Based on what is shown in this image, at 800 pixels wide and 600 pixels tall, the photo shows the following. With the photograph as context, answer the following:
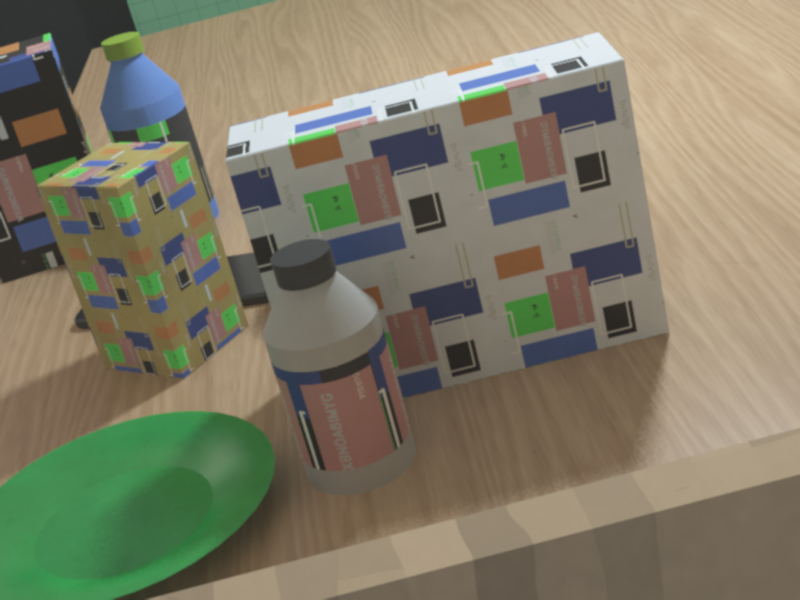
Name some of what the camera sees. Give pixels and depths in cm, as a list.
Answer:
- box (470, 209): 69.8 cm

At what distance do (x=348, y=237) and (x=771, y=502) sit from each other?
384mm

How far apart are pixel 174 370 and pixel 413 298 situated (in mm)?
192

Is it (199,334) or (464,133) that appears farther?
(199,334)

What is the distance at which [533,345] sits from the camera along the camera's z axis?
73.5 cm

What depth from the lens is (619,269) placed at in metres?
0.720

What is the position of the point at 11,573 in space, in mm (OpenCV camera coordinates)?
(-193, 136, 659)

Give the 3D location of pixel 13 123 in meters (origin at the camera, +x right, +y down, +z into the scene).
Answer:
(-0.295, -0.135, 1.010)

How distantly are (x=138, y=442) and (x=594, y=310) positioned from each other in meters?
0.266

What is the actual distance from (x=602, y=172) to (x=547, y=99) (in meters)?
0.051

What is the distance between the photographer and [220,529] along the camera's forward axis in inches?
25.38

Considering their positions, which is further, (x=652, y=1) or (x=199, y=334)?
(x=652, y=1)

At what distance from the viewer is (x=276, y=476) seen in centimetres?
70.2

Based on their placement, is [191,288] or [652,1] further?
[652,1]

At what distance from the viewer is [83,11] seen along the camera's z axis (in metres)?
2.684

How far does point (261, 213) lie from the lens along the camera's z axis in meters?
0.689

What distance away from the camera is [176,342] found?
821mm

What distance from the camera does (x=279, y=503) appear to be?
67.8cm
